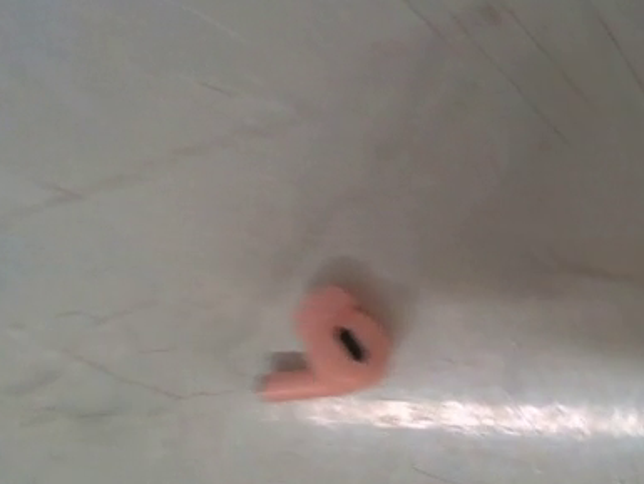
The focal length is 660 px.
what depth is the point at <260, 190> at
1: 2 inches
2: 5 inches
2: 5 inches
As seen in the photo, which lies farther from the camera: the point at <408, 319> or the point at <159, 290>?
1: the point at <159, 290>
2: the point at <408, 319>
1: the point at <159, 290>
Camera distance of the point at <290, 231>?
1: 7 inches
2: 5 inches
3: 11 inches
2: 5 inches
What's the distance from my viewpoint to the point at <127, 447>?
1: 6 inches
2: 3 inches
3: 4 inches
1: 6 inches
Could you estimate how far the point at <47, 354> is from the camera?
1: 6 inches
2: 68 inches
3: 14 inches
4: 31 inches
1: 6 inches
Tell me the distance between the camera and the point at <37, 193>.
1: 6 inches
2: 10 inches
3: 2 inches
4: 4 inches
1: 6 inches
